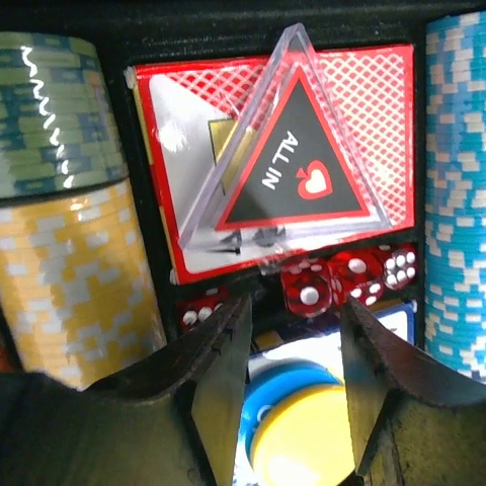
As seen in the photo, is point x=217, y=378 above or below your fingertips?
below
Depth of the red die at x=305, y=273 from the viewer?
15.9 centimeters
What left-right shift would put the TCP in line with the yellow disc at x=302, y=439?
0.3 centimeters to the right
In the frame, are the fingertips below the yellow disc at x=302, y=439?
no
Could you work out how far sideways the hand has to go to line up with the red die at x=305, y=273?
0.4 centimeters to the right
